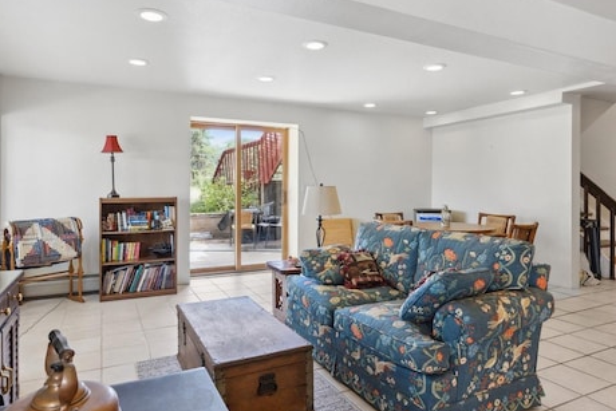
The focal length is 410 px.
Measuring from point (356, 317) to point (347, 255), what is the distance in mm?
830

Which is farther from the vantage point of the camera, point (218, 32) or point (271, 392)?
point (218, 32)

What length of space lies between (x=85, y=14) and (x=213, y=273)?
3874 mm

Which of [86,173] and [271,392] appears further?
[86,173]

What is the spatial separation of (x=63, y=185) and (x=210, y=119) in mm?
1946

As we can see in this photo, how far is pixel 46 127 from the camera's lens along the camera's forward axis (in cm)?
448

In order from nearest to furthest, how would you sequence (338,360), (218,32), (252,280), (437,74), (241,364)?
1. (241,364)
2. (338,360)
3. (218,32)
4. (437,74)
5. (252,280)

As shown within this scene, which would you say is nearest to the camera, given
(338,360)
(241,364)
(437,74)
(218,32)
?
(241,364)

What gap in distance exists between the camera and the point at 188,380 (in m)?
1.27

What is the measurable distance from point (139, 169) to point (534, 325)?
439 centimetres

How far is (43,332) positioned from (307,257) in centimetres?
240

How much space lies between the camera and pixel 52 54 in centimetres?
358

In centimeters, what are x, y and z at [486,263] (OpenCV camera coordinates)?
(104, 33, 243)

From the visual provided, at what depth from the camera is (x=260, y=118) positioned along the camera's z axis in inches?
225

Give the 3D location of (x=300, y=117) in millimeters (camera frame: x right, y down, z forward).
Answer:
(-114, -1293, 5995)

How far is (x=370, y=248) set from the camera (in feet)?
11.2

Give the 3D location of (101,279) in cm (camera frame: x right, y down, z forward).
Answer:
(-227, 81, 444)

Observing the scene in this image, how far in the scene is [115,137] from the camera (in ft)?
15.2

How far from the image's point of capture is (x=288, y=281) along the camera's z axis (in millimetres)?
3341

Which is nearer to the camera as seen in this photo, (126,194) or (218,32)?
(218,32)

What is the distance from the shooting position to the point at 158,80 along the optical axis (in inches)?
178

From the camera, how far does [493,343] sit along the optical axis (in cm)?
212

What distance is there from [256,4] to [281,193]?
4.41 m
